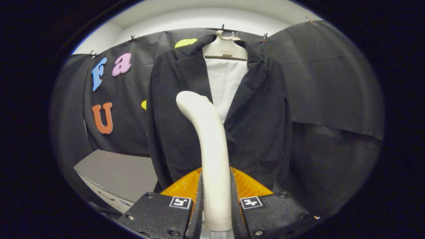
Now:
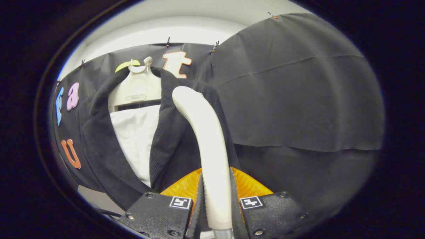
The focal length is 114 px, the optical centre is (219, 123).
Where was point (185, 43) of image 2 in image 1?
[238, 31]
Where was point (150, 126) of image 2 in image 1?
[239, 73]
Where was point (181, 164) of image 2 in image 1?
[257, 108]
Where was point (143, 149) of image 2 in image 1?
[230, 89]
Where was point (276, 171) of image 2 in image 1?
[313, 149]
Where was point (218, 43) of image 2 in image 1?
[266, 35]
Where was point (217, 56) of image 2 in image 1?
[268, 45]
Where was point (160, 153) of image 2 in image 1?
[247, 92]
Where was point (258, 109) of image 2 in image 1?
[305, 90]
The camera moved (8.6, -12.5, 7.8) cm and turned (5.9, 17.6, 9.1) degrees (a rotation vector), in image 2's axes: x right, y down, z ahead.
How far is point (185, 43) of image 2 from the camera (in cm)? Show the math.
Same point in image 1: (238, 31)
Lens distortion: too large to triangulate
Depth ~ 65.6 cm
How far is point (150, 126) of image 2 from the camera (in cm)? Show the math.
Same point in image 1: (239, 73)
Lens distortion: too large to triangulate
Depth ~ 19.7 cm
